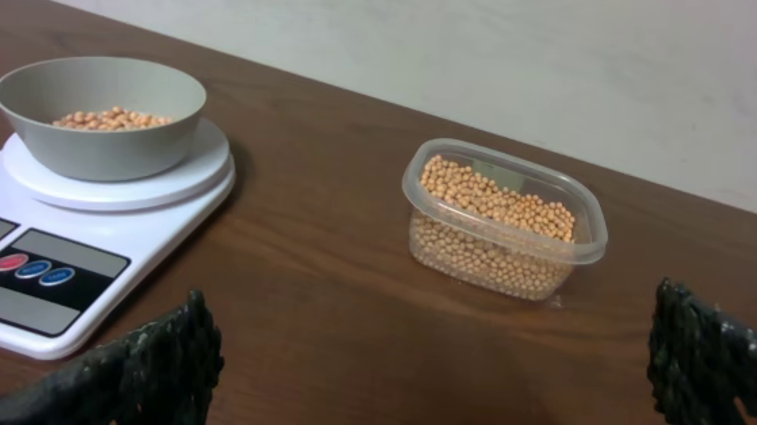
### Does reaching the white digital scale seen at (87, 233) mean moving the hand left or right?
Left.

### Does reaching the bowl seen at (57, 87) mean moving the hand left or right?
Left.

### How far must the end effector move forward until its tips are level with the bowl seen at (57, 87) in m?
0.240 m.

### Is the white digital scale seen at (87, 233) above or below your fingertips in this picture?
Above.

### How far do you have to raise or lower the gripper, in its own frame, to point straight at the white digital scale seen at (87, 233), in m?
Down: 0.072 m.

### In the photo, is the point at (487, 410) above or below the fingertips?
Below.

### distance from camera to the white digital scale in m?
0.270 m.

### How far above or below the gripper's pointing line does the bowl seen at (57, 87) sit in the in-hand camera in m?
Up: 0.001 m.

